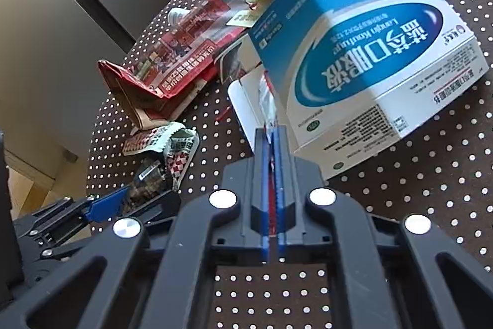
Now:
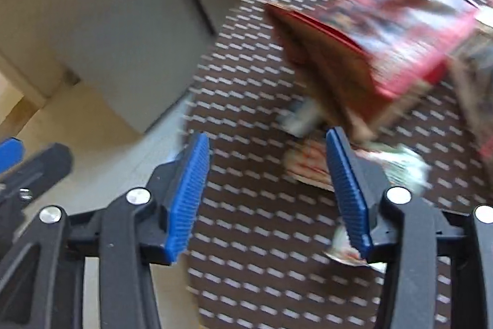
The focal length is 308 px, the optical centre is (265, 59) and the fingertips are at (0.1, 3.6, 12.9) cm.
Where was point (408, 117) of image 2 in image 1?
[196, 107]
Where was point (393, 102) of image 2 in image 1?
[180, 99]
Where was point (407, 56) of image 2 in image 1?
[188, 66]
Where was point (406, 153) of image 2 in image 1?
[186, 131]
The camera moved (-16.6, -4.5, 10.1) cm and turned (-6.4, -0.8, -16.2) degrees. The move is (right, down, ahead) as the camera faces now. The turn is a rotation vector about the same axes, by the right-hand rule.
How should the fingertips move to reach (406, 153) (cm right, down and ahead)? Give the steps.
In image 1: (186, 131)
Lens distortion: too large to triangulate
Depth ≈ 16.7 cm
Right of the camera ≈ 8.6 cm
Down from the camera ≈ 5.7 cm
Offset = (right, down, depth) − fingertips = (8.6, 5.7, 16.7) − (0.1, 3.6, 12.9) = (8.5, 2.1, 3.8) cm
Between the fingers? no
